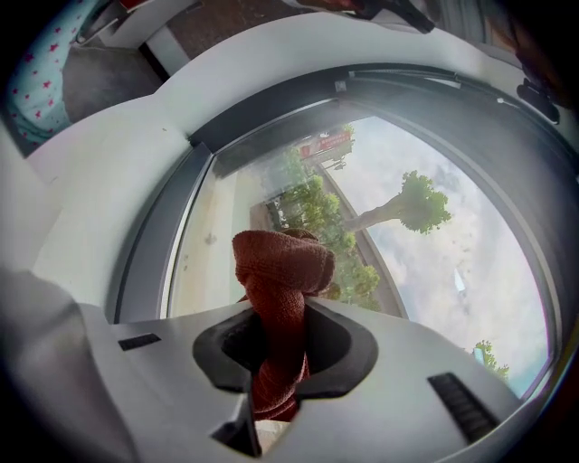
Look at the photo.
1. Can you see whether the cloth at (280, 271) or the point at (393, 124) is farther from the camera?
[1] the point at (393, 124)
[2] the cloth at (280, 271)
[1]
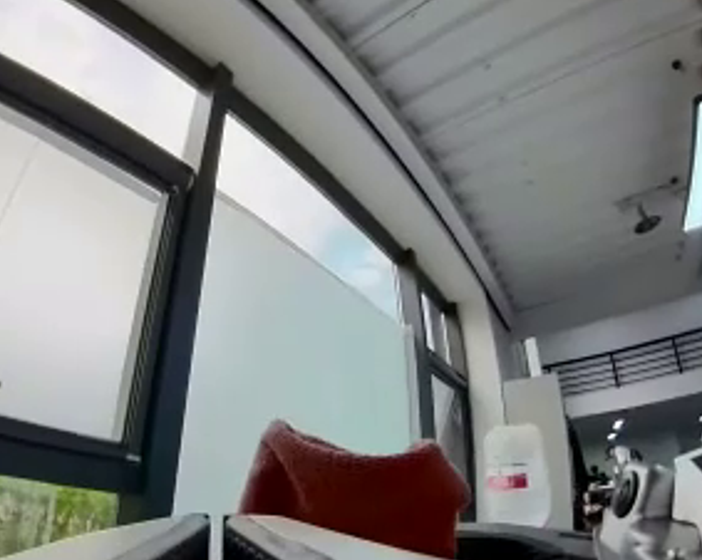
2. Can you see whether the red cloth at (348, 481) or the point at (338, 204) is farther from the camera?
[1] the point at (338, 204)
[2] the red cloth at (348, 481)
[1]
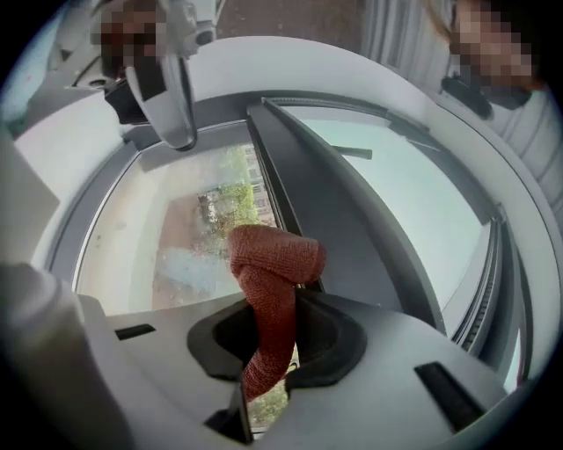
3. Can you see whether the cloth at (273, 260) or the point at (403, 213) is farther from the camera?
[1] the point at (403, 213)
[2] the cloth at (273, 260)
[1]
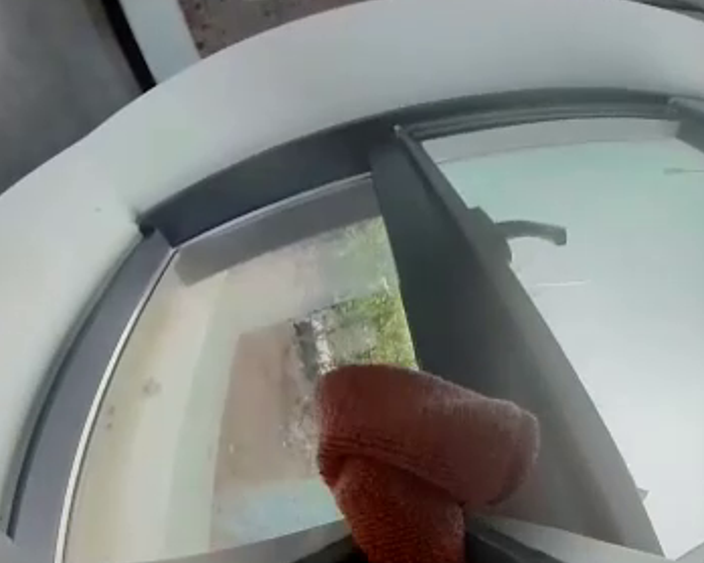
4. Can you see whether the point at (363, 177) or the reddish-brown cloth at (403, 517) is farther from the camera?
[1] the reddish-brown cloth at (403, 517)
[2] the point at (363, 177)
[2]
